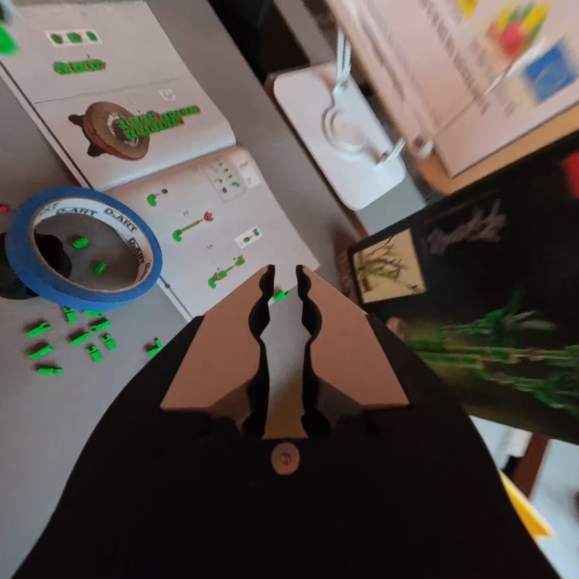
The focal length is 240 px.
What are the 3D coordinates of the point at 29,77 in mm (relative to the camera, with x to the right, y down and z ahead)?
(-250, -203, 233)

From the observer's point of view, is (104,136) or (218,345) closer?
(218,345)

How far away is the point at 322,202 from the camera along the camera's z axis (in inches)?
13.83

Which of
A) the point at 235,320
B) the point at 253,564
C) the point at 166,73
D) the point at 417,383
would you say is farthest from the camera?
the point at 166,73

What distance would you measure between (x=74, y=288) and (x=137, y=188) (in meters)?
0.130

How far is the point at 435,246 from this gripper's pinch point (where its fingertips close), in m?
0.148

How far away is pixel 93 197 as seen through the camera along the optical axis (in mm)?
201

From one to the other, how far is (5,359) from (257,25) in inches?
19.55

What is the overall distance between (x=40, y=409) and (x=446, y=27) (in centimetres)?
46.3

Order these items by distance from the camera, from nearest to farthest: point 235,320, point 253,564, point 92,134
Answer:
1. point 253,564
2. point 235,320
3. point 92,134

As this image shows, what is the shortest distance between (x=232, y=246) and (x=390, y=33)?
251 mm

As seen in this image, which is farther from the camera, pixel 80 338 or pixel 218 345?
pixel 80 338

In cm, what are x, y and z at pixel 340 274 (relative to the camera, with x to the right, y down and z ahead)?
(7.1, -2.1, 34.1)

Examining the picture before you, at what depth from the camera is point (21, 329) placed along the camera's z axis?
20.2cm

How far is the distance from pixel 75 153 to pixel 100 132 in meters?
0.034

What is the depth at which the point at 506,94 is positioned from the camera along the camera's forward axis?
20.3 centimetres

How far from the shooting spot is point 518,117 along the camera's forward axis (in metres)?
0.204

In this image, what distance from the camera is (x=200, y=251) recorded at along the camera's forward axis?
271 mm

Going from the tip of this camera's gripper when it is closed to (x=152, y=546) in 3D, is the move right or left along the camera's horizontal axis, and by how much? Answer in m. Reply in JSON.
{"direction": "left", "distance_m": 0.021}

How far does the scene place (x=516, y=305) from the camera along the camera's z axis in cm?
17.2

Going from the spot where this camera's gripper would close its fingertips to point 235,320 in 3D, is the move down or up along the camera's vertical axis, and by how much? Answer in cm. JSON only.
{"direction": "down", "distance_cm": 2.5}

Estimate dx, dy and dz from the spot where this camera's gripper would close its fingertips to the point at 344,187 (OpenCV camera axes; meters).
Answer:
(0.086, -0.142, 0.216)

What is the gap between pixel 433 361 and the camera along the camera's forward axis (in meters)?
0.236

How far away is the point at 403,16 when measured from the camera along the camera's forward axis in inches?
8.43

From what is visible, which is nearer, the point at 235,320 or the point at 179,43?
the point at 235,320

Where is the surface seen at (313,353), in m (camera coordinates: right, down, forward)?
(0.008, 0.021, 0.079)

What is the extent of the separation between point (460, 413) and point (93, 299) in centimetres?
22.4
